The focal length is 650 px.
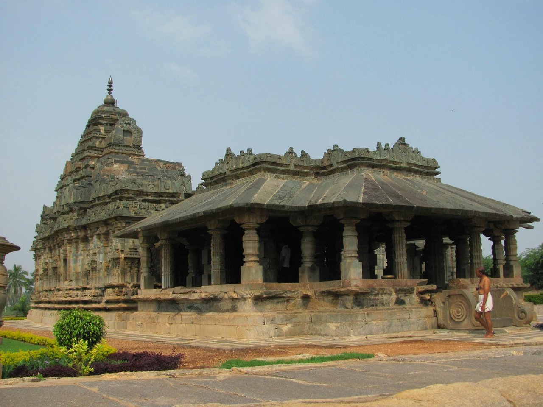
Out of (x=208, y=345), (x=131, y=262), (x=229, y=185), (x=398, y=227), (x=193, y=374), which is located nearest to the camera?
(x=193, y=374)

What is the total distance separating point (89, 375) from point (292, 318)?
806 centimetres

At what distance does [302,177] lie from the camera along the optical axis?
19750 mm

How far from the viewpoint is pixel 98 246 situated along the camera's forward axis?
29344 mm

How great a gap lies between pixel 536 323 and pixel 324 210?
728 centimetres

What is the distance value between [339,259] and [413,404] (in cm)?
1550

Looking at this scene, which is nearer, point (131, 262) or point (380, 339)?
point (380, 339)

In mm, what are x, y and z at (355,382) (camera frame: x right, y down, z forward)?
(1021, 2174, 7832)

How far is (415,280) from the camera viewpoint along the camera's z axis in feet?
56.2

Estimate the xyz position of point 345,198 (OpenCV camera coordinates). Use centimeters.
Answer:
(187, -12, 1619)

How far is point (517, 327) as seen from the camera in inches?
636

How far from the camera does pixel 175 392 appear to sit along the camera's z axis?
740cm

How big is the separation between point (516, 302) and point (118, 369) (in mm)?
10895

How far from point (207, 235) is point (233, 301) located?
602 centimetres

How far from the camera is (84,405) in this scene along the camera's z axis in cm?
663

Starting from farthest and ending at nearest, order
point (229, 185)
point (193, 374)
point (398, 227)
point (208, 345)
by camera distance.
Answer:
point (229, 185) → point (398, 227) → point (208, 345) → point (193, 374)

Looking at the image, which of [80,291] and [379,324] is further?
[80,291]

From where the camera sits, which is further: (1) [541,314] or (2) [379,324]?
(1) [541,314]

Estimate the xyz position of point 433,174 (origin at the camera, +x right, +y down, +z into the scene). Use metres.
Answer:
(5.18, -0.92, 20.66)

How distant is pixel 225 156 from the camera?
68.6 ft

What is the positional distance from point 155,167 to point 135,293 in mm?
7454

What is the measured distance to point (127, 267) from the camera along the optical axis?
27156 millimetres

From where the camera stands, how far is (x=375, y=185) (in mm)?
17531
